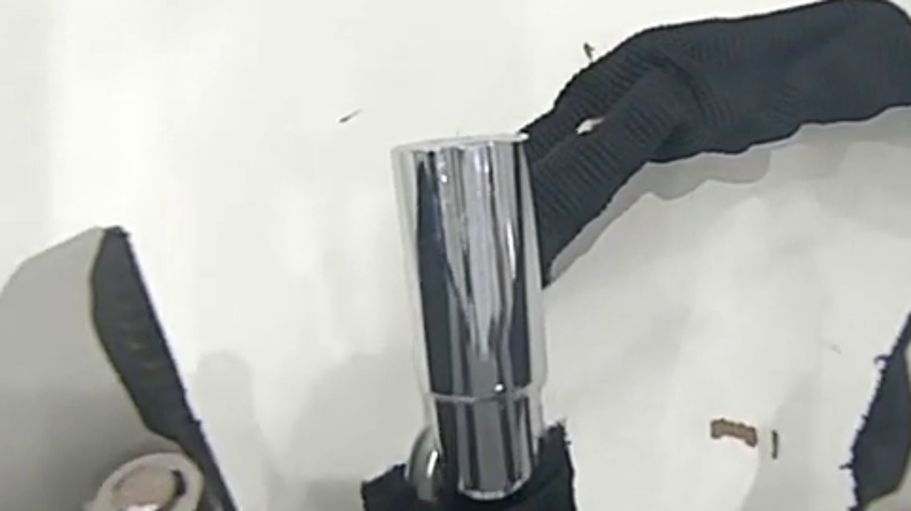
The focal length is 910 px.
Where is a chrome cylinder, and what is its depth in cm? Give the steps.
Pixel: (468, 229)
Endpoints: (461, 138), (489, 500)
Size in the image = sqrt((489 - 461)^2 + (500 - 138)^2) = 363 px
Physical size: about 4.6 cm
Depth = focal length * physical size / size in the image = 910 * 4.6 / 363 = 11.5 cm
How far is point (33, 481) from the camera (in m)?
0.089
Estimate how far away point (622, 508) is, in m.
0.147
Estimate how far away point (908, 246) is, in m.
0.162
